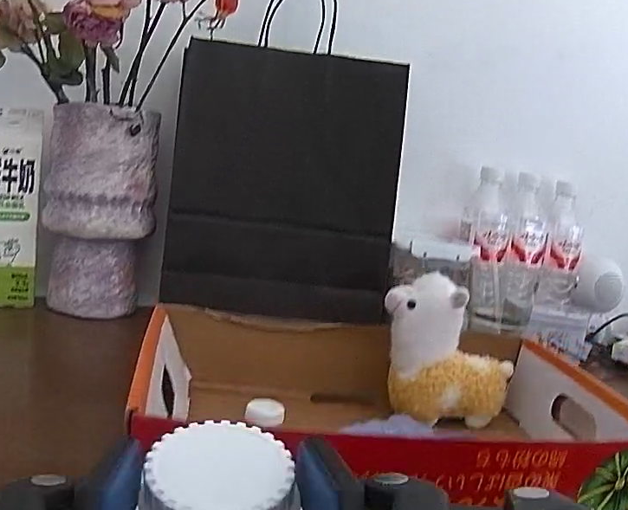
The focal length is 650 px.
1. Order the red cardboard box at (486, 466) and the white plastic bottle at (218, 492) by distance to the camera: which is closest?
The white plastic bottle is closer to the camera.
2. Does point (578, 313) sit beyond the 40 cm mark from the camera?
yes
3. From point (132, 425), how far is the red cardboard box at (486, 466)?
That's roughly 18.7 cm.
